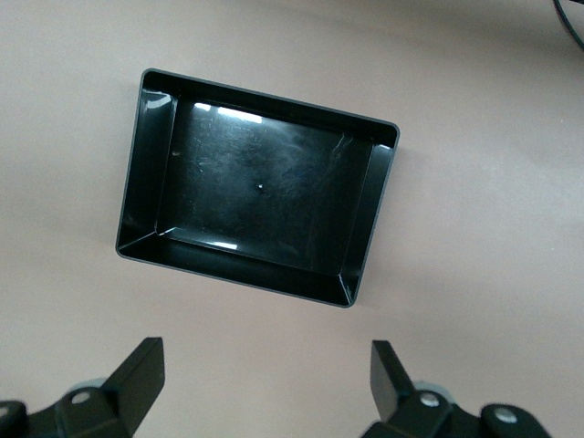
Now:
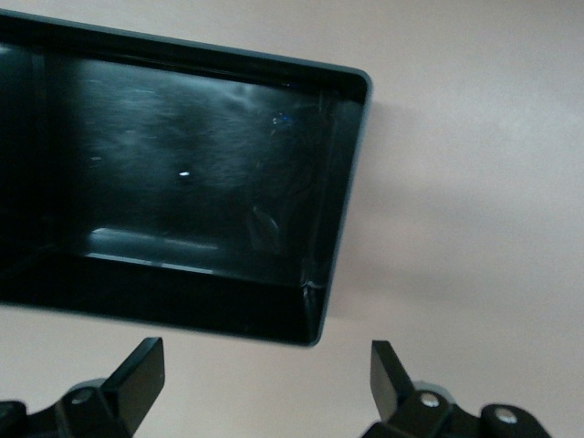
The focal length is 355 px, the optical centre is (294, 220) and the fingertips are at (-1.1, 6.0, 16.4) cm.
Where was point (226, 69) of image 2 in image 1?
[299, 117]
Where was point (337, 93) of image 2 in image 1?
[372, 138]
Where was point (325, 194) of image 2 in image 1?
[358, 208]
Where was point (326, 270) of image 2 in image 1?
[358, 264]
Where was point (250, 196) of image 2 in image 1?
[306, 205]
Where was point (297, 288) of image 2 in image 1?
[334, 277]
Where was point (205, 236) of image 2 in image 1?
[270, 232]
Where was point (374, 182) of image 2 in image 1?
[394, 203]
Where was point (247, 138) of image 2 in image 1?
[308, 164]
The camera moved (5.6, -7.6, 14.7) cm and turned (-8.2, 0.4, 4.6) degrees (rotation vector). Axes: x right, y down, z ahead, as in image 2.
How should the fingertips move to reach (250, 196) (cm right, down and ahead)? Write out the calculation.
Match in image 1: (306, 205)
Lens distortion: small
Without the rotation = (306, 205) rotated by (8.2, -0.4, -4.6) degrees = (300, 153)
Parallax in x = 300 - 250 = 50 px
Pixels from centre = 300 - 294 = 6 px
Depth = (focal length * move right - pixels from centre * move ahead) / parallax = (355 * 5.6 - 6 * 14.7) / 50 = (1988 - 88.2) / 50 = 1899.8 / 50 = 38.0 cm
Right of the camera = (x - centre x) * depth / focal length = (250 - 294) * 38.0 / 355 = -4.7 cm
Down from the camera = (y - centre y) * depth / focal length = (196 - 220) * 38.0 / 355 = -2.6 cm
From the fingertips = (right, down, depth) - fingertips = (-4.7, -2.6, 38.0) - (-1.1, 6.0, 16.4) = (-3.6, -8.6, 21.6) cm
If I closed now, would that point be between the fingertips? no
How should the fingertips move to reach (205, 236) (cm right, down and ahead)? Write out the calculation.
Match in image 1: (270, 232)
Lens distortion: small
Without the rotation = (270, 232) rotated by (8.2, -0.4, -4.6) degrees = (266, 183)
Parallax in x = 266 - 205 = 61 px
Pixels from centre = 266 - 294 = -28 px
Depth = (focal length * move right - pixels from centre * move ahead) / parallax = (355 * 5.6 - (-28) * 14.7) / 61 = (1988 - (-411.6)) / 61 = 2399.6 / 61 = 39.3 cm
Right of the camera = (x - centre x) * depth / focal length = (205 - 294) * 39.3 / 355 = -9.9 cm
Down from the camera = (y - centre y) * depth / focal length = (236 - 220) * 39.3 / 355 = 1.8 cm
From the fingertips = (right, down, depth) - fingertips = (-9.9, 1.8, 39.3) - (-1.1, 6.0, 16.4) = (-8.8, -4.2, 22.9) cm
If I closed now, would that point be between the fingertips? no
